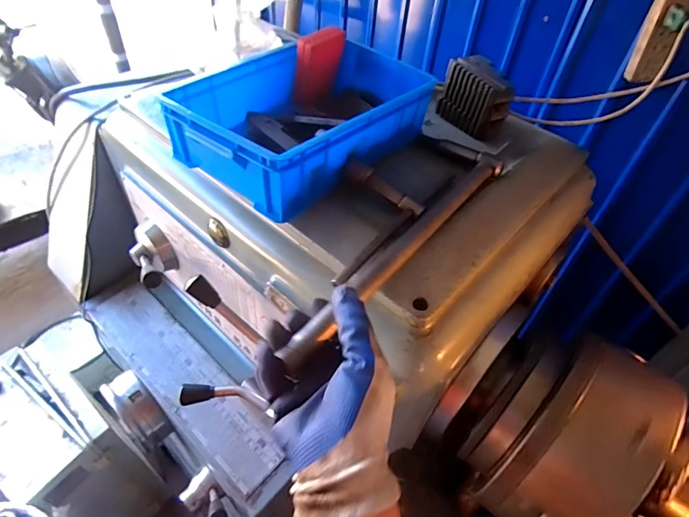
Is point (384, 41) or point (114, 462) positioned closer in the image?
point (114, 462)

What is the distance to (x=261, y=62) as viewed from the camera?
21.21 inches

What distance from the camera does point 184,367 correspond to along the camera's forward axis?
2.477 ft

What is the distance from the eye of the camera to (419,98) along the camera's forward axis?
1.767 ft

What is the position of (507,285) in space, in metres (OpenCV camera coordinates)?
(0.191, 0.032, 0.490)

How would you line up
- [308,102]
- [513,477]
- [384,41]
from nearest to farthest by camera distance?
[513,477]
[308,102]
[384,41]

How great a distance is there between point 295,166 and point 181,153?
172 mm

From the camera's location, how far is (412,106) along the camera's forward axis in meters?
0.533

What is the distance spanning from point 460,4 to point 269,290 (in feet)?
3.255

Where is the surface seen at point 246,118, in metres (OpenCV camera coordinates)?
(-0.132, -0.187, 0.559)

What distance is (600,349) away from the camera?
1.459 ft

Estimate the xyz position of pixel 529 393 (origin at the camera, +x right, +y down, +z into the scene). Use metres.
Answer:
(0.197, 0.144, 0.443)

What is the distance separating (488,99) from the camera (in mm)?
571

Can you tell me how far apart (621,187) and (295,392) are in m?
0.987

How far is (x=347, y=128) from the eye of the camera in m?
0.451

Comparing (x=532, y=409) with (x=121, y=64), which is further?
(x=121, y=64)

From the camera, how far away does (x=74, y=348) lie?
4.965ft

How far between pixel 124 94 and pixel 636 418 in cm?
76.6

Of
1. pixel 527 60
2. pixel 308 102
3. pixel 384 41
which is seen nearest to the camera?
pixel 308 102

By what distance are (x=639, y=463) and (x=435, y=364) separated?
0.195m

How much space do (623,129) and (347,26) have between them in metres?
0.847

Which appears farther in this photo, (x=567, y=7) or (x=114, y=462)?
(x=114, y=462)

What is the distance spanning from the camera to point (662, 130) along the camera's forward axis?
88.5cm
